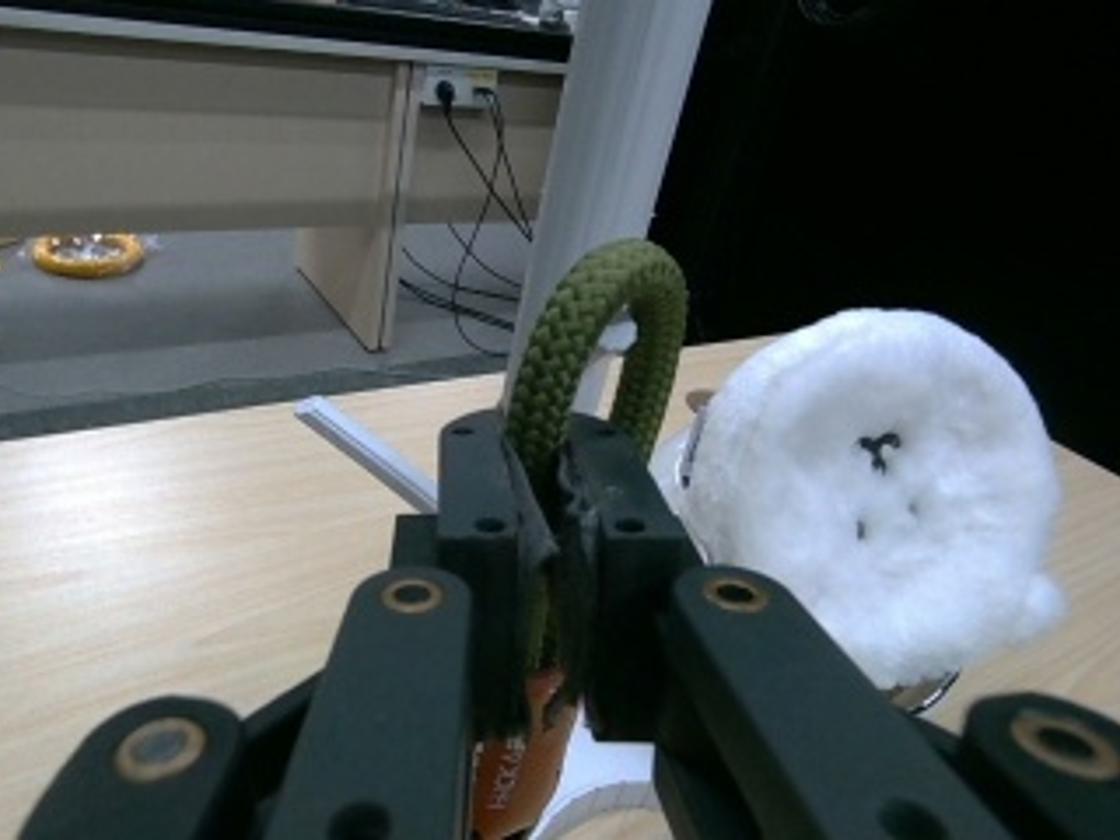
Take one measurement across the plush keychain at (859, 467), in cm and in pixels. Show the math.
True span ≈ 13.0 cm
Edge pixels: (792, 332), (959, 667)
Span in the image = sqrt((959 - 792)^2 + (667 - 332)^2) = 374 px
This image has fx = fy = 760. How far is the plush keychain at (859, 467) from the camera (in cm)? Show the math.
Distance from the camera = focal length * true span / span in the image = 760 * 13.0 / 374 = 26.4 cm
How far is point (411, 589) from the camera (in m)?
0.072
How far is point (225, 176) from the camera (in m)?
1.407
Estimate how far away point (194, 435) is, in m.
0.416
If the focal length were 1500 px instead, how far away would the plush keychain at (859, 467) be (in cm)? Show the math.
Distance from the camera = focal length * true span / span in the image = 1500 * 13.0 / 374 = 52.1 cm
